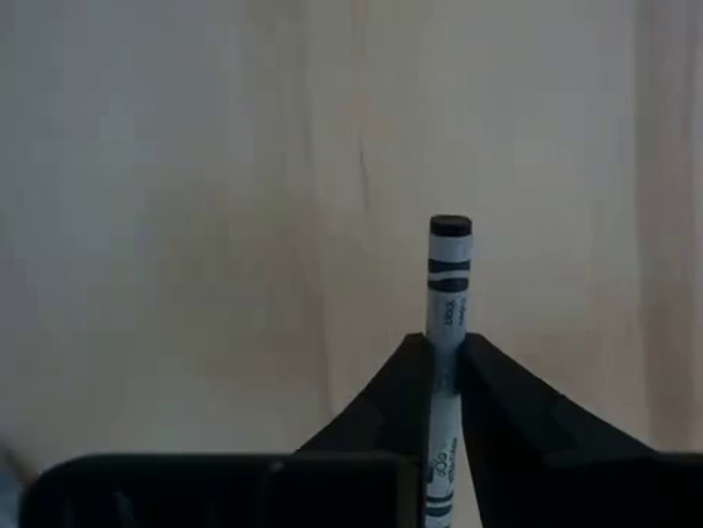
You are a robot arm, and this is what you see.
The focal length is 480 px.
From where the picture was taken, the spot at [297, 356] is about 5.4 in away.
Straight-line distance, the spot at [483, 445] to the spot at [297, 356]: 2.7 in.
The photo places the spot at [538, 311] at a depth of 6.0 in.
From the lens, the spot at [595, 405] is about 6.4 in away.
